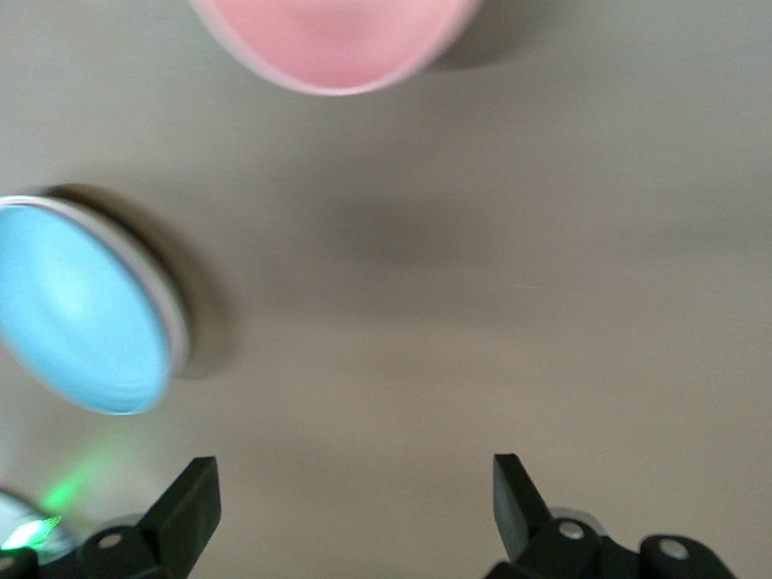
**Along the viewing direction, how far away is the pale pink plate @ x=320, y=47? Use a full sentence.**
The photo places the pale pink plate @ x=320, y=47 at a depth of 0.241 m.

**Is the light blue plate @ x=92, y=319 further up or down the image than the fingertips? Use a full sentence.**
In the image, the light blue plate @ x=92, y=319 appears further up.

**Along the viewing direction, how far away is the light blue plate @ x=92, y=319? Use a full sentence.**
The photo places the light blue plate @ x=92, y=319 at a depth of 0.418 m.

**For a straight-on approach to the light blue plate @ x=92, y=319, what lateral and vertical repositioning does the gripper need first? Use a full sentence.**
In the wrist camera view, aligning the jaws with the light blue plate @ x=92, y=319 takes a move of 0.255 m left and 0.005 m up.

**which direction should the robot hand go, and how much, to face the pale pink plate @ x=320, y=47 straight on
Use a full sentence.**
To aim the arm at the pale pink plate @ x=320, y=47, jog it 0.024 m left and 0.176 m up.

